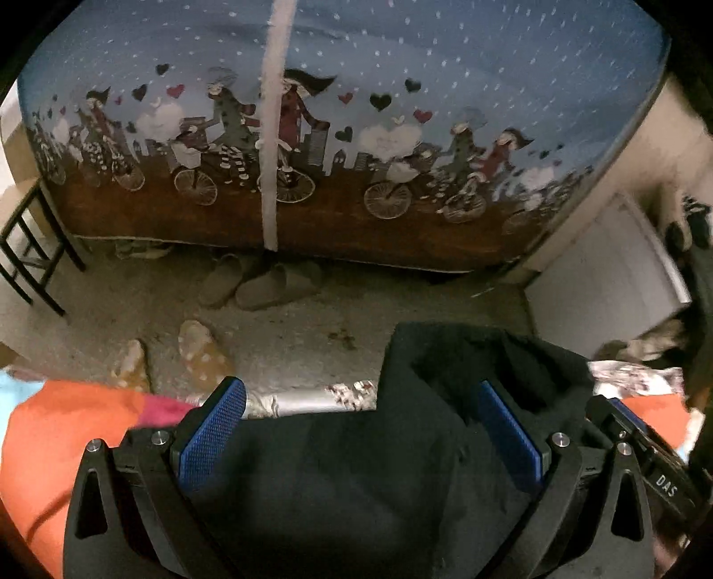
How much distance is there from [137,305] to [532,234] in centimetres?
119.6

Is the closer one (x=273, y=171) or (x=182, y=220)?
(x=273, y=171)

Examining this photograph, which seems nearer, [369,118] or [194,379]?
[369,118]

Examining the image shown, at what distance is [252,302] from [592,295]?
3.447 ft

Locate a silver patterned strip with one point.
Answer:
[307, 397]

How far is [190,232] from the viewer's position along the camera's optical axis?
54.9cm

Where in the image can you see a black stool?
(31, 249)

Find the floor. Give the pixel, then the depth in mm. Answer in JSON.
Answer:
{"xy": [312, 330], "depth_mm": 717}

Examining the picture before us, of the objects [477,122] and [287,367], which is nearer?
[477,122]

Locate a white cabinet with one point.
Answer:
(601, 285)

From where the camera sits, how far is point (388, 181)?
467mm

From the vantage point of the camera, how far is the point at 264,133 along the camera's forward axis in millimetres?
350

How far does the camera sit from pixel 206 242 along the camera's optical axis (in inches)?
23.21

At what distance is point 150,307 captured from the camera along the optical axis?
2.016ft

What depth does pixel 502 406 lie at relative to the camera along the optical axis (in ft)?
0.279

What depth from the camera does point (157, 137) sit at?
31.5 centimetres

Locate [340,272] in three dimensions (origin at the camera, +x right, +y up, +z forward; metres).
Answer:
(-0.058, 0.083, 0.823)

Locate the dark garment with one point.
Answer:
(347, 480)

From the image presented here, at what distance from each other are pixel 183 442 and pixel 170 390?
0.650m

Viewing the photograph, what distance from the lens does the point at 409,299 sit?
0.851 metres

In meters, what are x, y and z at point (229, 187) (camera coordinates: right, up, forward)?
(-0.244, 0.211, 0.441)

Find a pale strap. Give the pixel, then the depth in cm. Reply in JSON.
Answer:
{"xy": [273, 133], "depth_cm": 35.3}

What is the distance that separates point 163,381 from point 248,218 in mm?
454
